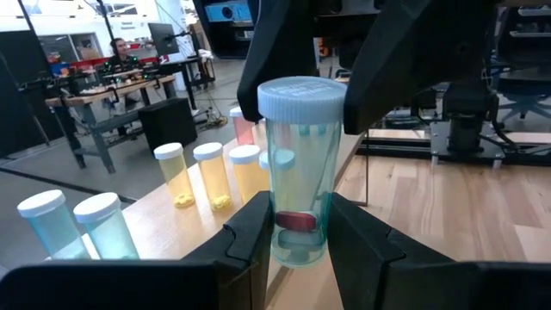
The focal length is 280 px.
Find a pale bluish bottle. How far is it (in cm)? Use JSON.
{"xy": [296, 172], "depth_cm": 8.4}
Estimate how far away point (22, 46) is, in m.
3.39
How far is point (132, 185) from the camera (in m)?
2.64
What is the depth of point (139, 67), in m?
3.64
